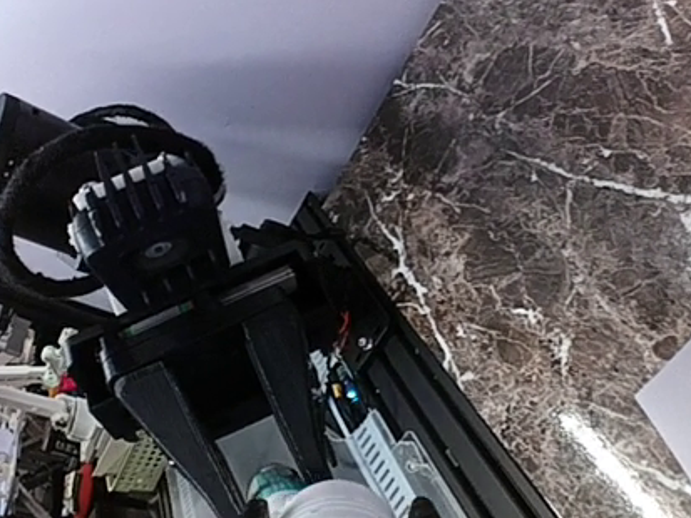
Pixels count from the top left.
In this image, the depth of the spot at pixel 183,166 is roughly 13.1 cm.
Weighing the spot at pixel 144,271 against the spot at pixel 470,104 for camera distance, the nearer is the spot at pixel 144,271.
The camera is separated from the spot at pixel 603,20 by 43.4 cm.
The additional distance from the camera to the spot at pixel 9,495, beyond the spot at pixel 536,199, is 244.4 cm.
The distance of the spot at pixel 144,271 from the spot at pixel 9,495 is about 368.3 cm.
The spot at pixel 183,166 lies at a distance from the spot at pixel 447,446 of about 37.3 cm.
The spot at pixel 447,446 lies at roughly 43.9 cm from the camera.
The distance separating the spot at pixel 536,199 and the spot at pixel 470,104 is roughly 15.7 cm.
